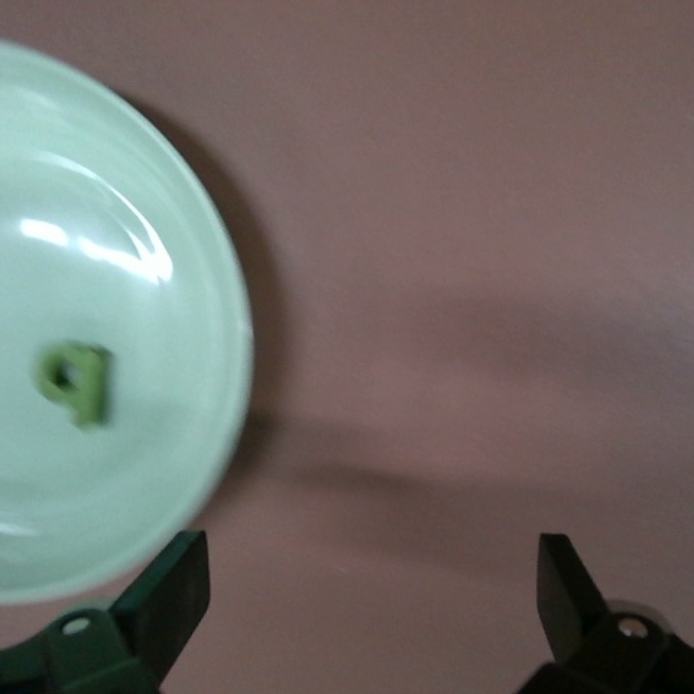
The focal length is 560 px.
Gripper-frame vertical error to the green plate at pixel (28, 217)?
0.110 m up

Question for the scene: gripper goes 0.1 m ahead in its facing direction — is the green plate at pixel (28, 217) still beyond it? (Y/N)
N

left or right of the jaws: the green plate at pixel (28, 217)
Left

